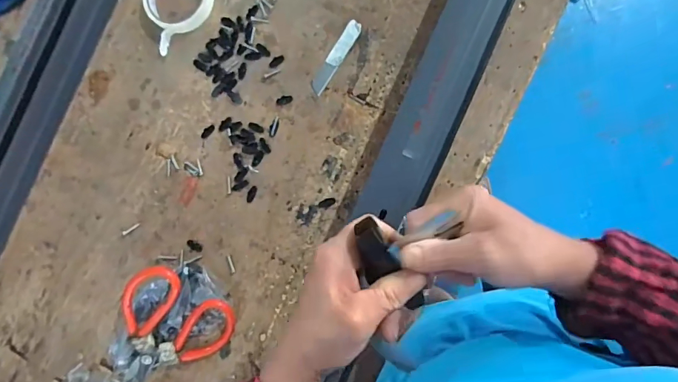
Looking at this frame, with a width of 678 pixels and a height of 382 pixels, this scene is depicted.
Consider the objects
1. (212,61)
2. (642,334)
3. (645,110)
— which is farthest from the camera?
(645,110)

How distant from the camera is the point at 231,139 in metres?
0.547

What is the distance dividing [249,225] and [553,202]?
141.3cm

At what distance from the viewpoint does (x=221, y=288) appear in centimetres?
54.6

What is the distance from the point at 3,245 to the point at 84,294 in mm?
150

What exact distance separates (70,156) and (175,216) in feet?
0.581

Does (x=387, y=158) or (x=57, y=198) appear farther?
(x=57, y=198)

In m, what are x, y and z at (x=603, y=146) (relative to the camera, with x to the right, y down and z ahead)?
(0.909, -0.153, 1.371)

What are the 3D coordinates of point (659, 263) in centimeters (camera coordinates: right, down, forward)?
(22.1, 5.0, 27.6)

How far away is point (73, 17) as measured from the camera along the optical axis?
1.898 feet

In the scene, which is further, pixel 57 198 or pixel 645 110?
pixel 645 110

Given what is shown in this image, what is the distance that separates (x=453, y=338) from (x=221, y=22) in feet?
1.578

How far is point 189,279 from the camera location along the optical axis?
1.737ft

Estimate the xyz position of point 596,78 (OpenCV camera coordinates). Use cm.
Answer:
(84.5, -37.0, 130.5)

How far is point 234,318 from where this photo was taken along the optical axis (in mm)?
531

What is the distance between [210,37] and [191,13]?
43mm

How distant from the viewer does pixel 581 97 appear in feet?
4.471

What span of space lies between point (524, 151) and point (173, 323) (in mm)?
1474

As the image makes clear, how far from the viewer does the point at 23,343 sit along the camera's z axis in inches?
23.33

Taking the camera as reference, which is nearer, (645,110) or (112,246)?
(112,246)

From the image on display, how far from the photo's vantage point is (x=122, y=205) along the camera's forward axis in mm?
580

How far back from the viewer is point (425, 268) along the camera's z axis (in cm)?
29.3

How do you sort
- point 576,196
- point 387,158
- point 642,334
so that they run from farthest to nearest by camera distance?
point 576,196 → point 387,158 → point 642,334
